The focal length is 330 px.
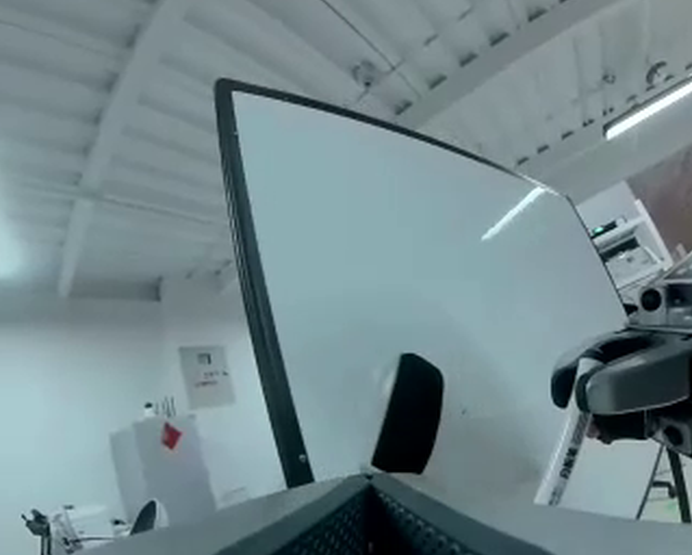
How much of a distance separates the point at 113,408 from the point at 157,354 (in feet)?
2.09

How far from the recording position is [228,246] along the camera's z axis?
307.9 centimetres

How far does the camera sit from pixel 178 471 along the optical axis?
201.5 cm

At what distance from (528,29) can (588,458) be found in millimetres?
2299

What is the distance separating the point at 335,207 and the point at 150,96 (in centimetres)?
174.5

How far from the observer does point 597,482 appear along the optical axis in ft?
1.35

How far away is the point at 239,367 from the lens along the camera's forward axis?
128.00 inches

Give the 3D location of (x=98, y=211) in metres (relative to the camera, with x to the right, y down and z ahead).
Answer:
(-1.783, -0.503, 2.078)

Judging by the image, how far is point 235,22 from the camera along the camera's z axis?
4.274ft

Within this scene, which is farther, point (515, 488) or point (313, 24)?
point (313, 24)

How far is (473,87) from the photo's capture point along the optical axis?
1.86 metres

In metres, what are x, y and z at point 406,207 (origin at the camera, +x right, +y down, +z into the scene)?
(0.086, -0.102, 0.461)

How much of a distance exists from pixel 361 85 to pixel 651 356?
210.0 centimetres

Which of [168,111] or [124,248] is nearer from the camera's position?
[168,111]

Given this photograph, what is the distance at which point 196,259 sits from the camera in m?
3.08

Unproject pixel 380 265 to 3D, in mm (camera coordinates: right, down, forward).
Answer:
(40, -14, 377)

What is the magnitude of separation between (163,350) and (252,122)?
3102 millimetres

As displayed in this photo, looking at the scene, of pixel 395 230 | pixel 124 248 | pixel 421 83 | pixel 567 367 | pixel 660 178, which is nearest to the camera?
pixel 567 367

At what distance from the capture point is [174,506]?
1847 millimetres

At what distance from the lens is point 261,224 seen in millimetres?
321

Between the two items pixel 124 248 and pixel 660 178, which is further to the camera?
pixel 660 178

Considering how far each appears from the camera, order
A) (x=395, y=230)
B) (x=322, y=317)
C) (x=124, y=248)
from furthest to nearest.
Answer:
(x=124, y=248) → (x=395, y=230) → (x=322, y=317)

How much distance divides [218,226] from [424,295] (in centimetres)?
268.1
